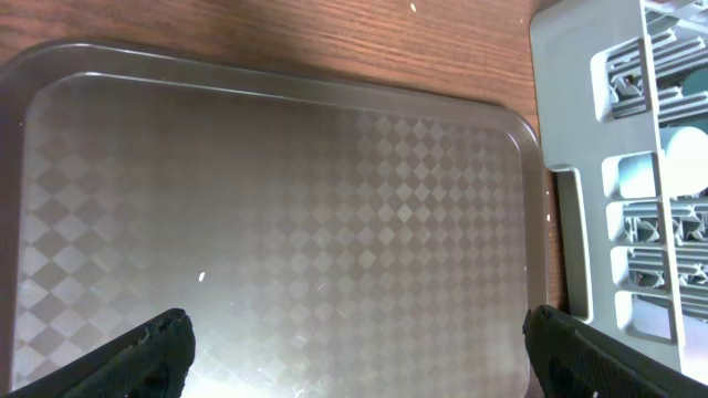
> How far does the hand need to go straight ahead to be even with the brown tray at (305,208) (cm)?
16.2 cm
> How big is the sideways gap from the hand to the brown tray at (305,208), and which way (cm)?
3.7 cm to the left
